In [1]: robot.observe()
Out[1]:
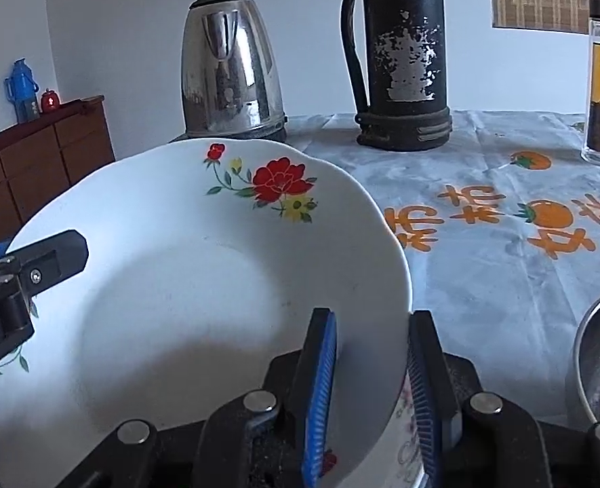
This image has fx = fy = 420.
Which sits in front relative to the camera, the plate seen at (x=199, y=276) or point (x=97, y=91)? the plate seen at (x=199, y=276)
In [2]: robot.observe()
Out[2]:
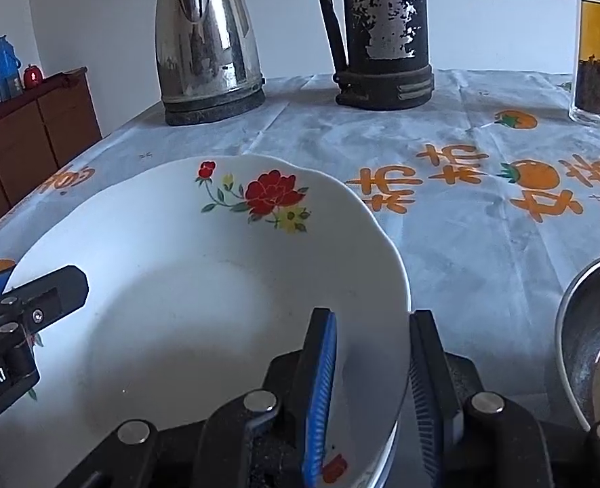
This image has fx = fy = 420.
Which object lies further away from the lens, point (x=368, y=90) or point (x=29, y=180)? point (x=29, y=180)
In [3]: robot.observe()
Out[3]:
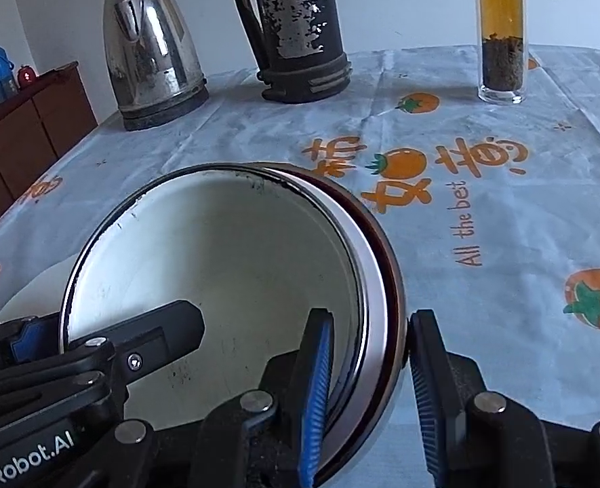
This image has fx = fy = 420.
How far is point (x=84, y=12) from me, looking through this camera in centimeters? around 186.8 centimetres
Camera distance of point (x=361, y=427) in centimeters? around 10.1 centimetres
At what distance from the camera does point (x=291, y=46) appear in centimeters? around 50.6 centimetres
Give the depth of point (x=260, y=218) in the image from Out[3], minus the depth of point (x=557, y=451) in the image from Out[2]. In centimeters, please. 8.9 centimetres
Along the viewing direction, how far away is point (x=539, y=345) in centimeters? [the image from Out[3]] around 20.3 centimetres
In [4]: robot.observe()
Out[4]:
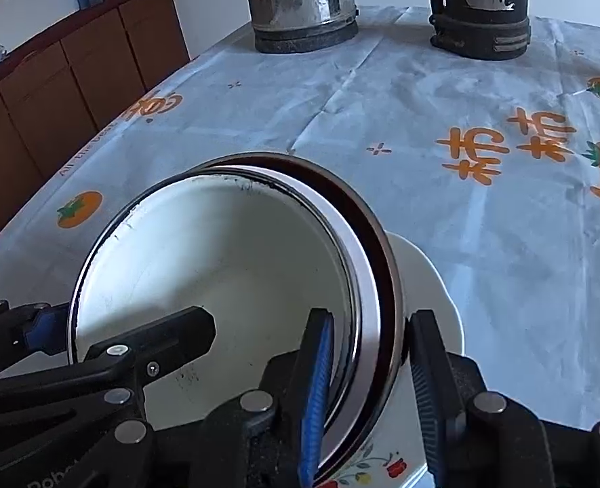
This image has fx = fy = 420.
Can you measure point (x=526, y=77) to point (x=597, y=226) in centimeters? around 23.9 centimetres
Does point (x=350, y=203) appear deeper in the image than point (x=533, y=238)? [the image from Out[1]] no
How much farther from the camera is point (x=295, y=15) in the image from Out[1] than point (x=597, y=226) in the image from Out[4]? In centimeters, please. 141.0 centimetres
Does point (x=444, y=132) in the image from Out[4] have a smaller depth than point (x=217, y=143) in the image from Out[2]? yes
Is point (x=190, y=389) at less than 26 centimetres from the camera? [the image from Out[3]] yes
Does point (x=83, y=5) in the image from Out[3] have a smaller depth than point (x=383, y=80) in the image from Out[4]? no
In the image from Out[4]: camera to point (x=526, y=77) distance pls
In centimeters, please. around 39.0 centimetres
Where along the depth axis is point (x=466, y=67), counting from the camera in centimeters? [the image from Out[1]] around 156.6 centimetres
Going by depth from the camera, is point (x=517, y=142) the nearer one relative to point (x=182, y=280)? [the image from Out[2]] no
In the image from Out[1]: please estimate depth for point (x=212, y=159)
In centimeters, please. around 18.9 centimetres
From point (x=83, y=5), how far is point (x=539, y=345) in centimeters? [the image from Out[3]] around 255.5 centimetres
